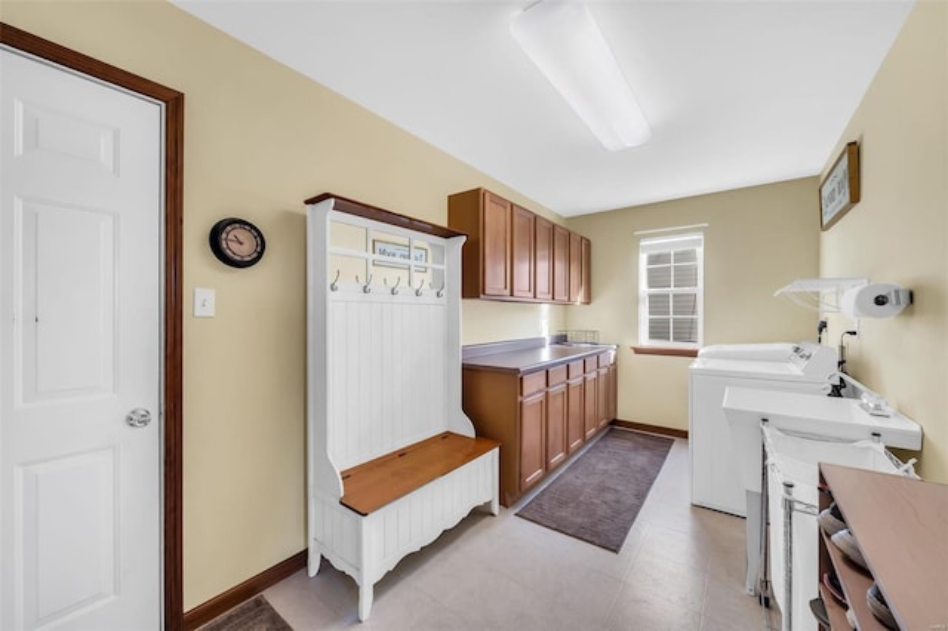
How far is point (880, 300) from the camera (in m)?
1.459
